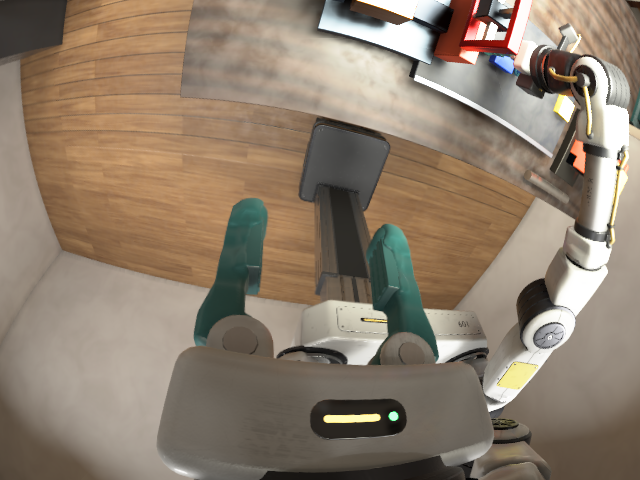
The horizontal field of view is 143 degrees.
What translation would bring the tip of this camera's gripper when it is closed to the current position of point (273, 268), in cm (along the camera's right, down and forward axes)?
(-38.1, 23.8, 195.5)

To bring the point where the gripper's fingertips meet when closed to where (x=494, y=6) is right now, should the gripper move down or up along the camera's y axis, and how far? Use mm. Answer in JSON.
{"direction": "up", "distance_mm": 238}

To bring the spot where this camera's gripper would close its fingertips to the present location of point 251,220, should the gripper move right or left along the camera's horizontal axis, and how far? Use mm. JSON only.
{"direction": "left", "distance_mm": 28}

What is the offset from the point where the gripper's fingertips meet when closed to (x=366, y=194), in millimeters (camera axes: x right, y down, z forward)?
(257, -247, 1267)

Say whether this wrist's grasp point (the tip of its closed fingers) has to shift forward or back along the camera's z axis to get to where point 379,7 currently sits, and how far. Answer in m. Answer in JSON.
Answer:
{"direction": "forward", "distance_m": 0.078}

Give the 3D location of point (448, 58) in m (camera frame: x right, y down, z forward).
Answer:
(0.184, -0.260, 0.272)

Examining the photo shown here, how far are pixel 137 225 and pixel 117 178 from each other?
44.3 centimetres

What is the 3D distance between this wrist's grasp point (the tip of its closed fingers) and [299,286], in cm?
214.7

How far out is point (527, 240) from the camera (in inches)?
67.53

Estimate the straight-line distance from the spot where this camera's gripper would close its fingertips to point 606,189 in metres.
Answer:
0.319

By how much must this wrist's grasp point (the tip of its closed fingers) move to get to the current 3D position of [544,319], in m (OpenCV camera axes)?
(0.291, 0.107, 0.109)

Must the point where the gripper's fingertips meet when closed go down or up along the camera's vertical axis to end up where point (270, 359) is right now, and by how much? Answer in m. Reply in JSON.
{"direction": "down", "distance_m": 0.028}

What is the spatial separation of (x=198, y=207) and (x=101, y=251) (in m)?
1.397

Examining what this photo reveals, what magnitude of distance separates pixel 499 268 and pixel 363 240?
182.4 centimetres

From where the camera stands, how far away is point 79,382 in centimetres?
112.5

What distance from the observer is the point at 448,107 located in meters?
0.373

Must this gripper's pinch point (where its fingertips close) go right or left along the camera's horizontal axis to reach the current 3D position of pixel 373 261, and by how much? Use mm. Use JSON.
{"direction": "right", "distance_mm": 25}

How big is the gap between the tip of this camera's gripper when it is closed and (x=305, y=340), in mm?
317

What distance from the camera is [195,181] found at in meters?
1.561

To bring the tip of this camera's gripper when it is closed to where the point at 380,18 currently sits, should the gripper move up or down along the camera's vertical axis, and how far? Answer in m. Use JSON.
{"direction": "up", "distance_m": 0.288}
